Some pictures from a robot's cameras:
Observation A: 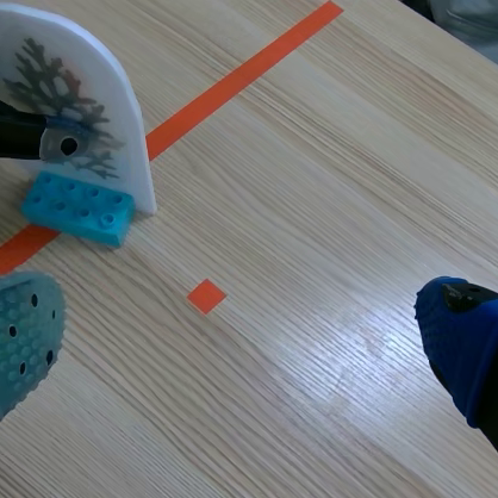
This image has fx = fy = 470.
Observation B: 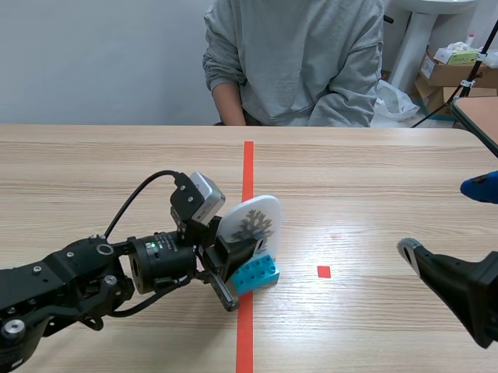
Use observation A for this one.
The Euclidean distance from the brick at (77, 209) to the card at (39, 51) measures one hundred five millimetres.
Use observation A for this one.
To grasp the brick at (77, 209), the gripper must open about thirty-six millimetres.
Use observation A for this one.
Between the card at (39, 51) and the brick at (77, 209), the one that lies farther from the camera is the brick.
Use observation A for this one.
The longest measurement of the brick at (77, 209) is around sixty-nine millimetres.
